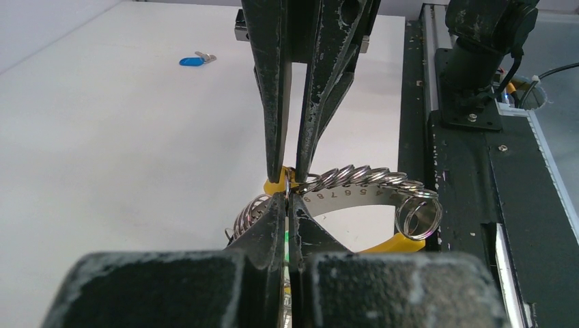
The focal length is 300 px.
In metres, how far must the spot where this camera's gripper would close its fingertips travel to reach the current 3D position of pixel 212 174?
0.219

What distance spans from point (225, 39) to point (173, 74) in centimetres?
14.1

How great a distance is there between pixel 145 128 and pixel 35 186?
0.142 m

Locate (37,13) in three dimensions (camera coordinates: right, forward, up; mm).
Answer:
(-500, 573, 300)

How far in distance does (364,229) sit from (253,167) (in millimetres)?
145

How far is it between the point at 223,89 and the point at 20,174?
0.285 m

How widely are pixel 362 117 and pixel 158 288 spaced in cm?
39.9

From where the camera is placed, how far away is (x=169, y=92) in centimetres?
46.8

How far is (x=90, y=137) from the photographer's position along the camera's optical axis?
405 mm

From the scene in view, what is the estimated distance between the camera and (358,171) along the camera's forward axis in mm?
136

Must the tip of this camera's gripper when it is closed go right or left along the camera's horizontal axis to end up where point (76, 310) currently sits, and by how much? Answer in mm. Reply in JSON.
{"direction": "left", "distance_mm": 20}

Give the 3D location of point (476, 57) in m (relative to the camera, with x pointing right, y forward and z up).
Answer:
(0.235, 0.371, 0.139)

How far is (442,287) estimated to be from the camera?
3.1 centimetres

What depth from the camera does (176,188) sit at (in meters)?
0.337

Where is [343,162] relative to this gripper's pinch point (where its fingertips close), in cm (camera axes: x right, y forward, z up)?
(6.3, 20.4, 2.2)

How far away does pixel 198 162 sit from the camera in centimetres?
36.2

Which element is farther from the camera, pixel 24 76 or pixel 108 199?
pixel 24 76

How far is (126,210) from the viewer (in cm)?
31.9

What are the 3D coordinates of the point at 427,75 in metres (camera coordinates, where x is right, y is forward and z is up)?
(0.214, 0.464, 0.144)

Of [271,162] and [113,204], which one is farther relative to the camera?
[113,204]

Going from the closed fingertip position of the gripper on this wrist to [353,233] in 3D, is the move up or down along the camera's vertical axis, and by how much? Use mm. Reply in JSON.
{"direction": "down", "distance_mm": 48}

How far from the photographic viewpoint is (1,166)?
374 mm

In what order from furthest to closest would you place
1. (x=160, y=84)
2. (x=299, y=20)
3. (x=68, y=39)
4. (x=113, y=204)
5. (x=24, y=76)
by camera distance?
(x=68, y=39), (x=24, y=76), (x=160, y=84), (x=113, y=204), (x=299, y=20)

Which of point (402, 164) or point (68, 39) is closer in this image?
point (402, 164)

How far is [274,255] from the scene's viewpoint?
0.243ft

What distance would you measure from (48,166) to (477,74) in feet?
1.863

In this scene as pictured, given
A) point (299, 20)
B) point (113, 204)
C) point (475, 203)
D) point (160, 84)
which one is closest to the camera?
point (299, 20)
